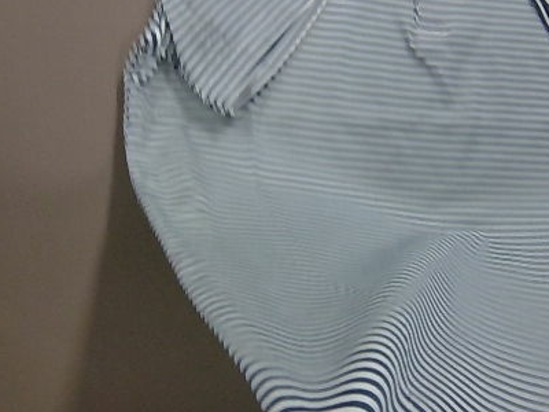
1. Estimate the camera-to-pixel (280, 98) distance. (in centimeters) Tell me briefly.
48.3 cm.
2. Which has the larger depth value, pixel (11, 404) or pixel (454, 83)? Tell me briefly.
Pixel (454, 83) is more distant.
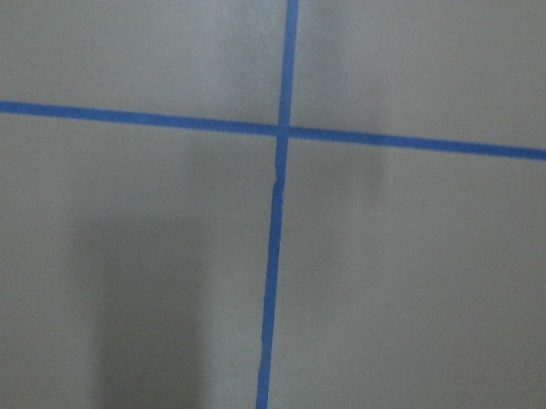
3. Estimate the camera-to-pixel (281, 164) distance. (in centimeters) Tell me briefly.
34.6 cm.
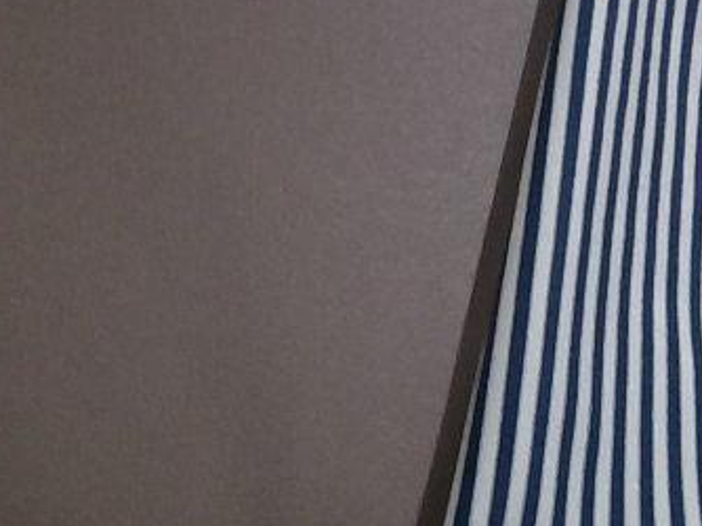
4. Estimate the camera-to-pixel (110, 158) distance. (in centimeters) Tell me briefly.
17.4 cm.
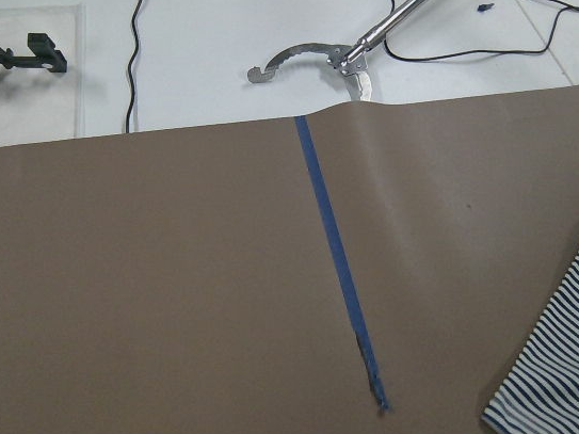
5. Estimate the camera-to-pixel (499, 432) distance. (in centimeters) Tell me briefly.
32.4 cm.
